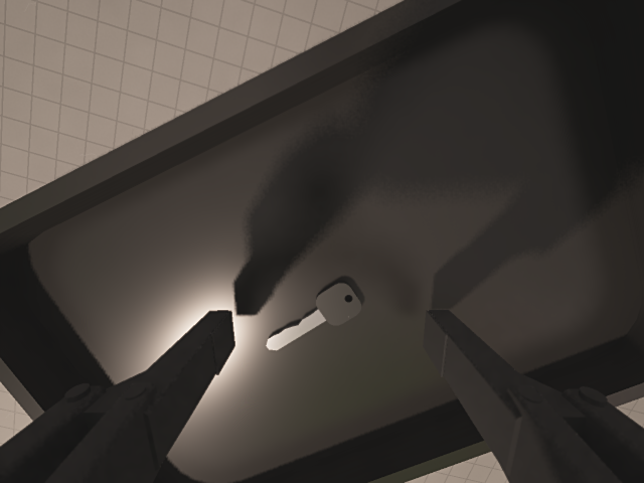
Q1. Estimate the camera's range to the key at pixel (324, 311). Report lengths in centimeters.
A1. Approximately 11.8 centimeters.

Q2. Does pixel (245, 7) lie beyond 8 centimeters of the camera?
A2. Yes.

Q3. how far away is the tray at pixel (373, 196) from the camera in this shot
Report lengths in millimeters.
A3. 111 millimeters.

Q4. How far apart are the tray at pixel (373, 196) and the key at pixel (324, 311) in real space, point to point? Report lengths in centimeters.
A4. approx 6.1 centimeters

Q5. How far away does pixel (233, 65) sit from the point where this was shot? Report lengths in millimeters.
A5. Approximately 102 millimeters.

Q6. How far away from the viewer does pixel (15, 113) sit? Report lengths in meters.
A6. The camera is 0.105 meters from pixel (15, 113).

